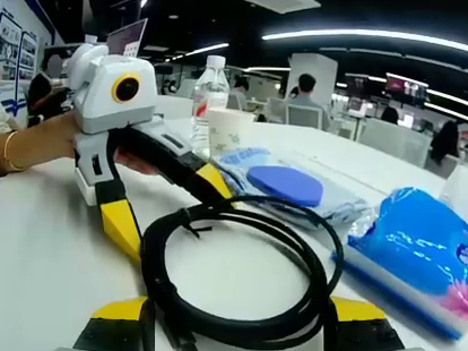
(1) Laying a cloth over one half of the frame, right or left, which half leaves the blue tissue pack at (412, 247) uncovered?
A. right B. left
Solution: B.
(2) Pulled directly away from the camera, would the bottle at (210, 94) lead the way ahead of the blue tissue pack?
A. yes B. no
Solution: A.
(3) Of the bottle at (210, 94) and the blue tissue pack, is the blue tissue pack the one that isn't nearer the camera?
A. yes B. no
Solution: B.
(4) To hold on to the blue tissue pack for as long as possible while panning, which way should the camera go, left or right?
A. right B. left
Solution: A.
